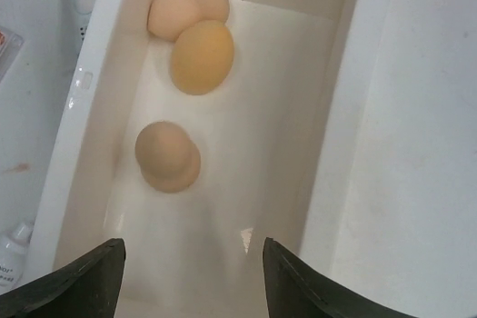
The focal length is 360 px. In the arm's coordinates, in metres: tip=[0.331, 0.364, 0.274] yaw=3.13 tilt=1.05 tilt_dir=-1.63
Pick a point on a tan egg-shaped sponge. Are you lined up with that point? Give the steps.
Tan egg-shaped sponge: at (203, 54)
Spot straight below the gripper: (185, 252)
Error right in the image ~ 0.007 m
Error up in the image ~ 0.121 m
Image right, in the arm's axes = (cos(yaw), sin(yaw)) = (cos(3.13), sin(3.13)) = (-1.000, 0.012)
Image up, in the arm's axes = (-sin(yaw), cos(yaw)) = (-0.012, -1.000)
Move = error right * image right + error up * image up = 0.007 * (-1.000, 0.012) + 0.121 * (-0.012, -1.000) = (-0.008, -0.121) m
Goal = tip + move = (0.331, 0.364) + (-0.008, -0.121) = (0.323, 0.243) m
Length of the move = sqrt((-0.008)**2 + (-0.121)**2) = 0.121 m
Lined up (within 0.02 m)? 0.121 >= 0.02, so no
